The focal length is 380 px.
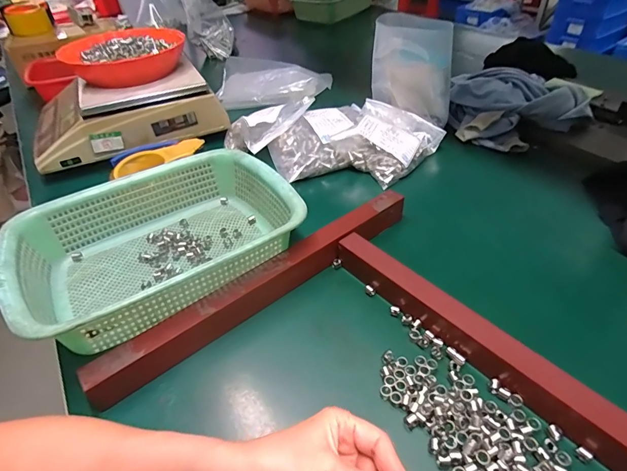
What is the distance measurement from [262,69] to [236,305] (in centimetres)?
71.2

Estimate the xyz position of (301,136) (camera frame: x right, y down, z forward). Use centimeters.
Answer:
(-2.0, -16.8, 65.0)

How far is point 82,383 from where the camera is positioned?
1.040 feet

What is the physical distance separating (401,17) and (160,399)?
1.965 feet

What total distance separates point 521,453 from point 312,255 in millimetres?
257

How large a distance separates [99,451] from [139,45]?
66.3cm

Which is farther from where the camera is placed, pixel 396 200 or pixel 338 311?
pixel 396 200

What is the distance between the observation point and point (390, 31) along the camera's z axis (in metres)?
0.58

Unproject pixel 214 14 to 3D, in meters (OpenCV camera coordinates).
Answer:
(-0.305, -0.679, 1.172)

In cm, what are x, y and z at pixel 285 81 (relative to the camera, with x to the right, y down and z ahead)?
(-6.1, -33.9, 83.8)

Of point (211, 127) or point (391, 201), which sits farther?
point (211, 127)

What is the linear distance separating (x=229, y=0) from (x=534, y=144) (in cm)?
164.3

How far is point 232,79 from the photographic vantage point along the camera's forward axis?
93.7 centimetres

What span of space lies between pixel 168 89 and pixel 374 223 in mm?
443

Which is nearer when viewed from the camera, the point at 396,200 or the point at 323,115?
the point at 396,200

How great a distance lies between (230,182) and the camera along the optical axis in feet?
1.83

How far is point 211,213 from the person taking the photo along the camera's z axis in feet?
1.79

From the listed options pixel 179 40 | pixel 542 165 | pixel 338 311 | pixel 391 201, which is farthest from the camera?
pixel 179 40

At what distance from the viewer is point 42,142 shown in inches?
25.03

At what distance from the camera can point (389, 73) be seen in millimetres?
610

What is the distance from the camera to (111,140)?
64.2cm

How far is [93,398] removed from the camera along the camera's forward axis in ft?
1.06

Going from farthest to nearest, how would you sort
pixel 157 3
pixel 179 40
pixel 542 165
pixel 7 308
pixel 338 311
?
pixel 157 3, pixel 179 40, pixel 542 165, pixel 338 311, pixel 7 308
